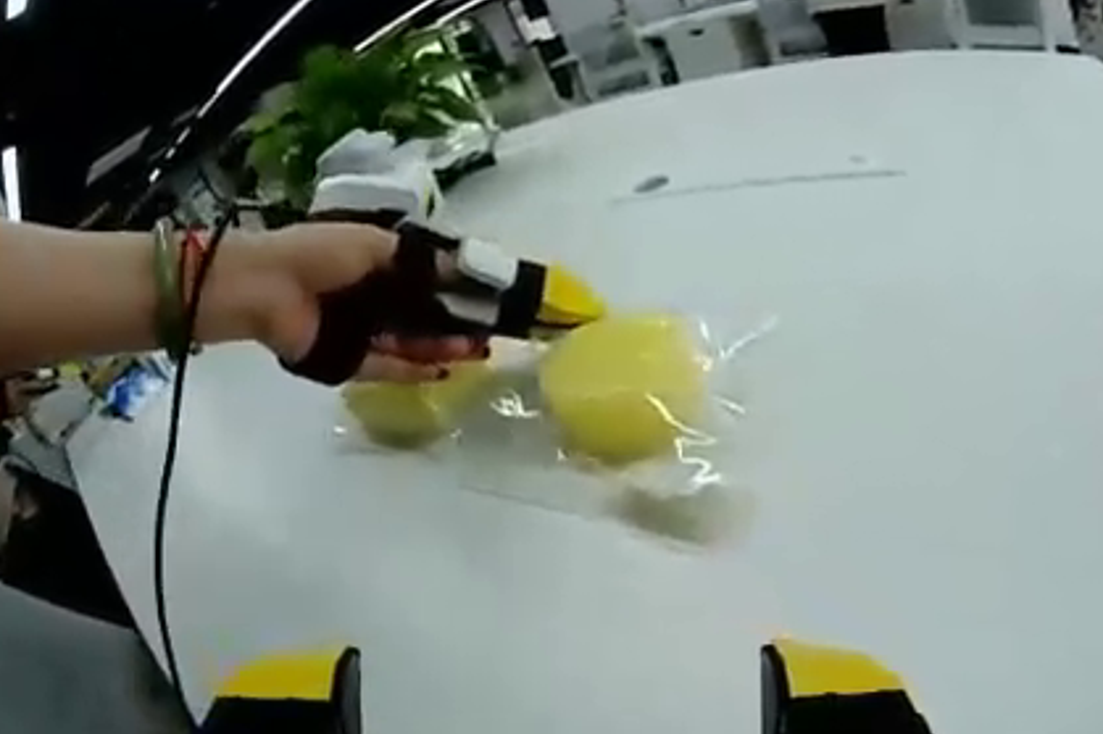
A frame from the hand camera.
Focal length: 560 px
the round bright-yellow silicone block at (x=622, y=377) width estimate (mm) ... 74
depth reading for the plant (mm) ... 697
